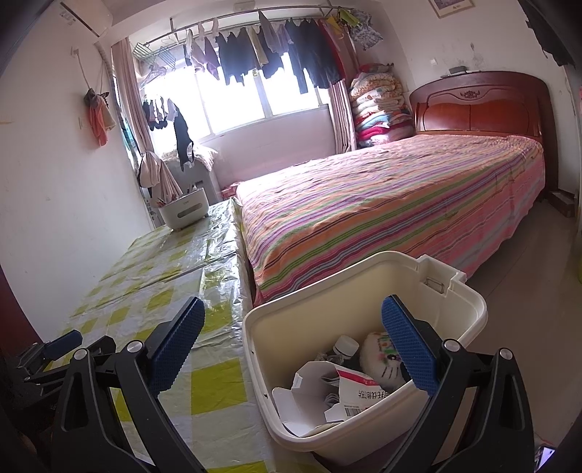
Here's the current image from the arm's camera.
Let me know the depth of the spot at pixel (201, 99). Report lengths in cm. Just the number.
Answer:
226.6
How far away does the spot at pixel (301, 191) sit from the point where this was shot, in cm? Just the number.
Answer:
74.0
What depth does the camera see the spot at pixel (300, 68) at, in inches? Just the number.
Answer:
81.3
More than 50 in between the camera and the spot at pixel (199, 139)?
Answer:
Yes.
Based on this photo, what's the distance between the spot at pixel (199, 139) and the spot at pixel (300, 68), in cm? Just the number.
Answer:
151.3
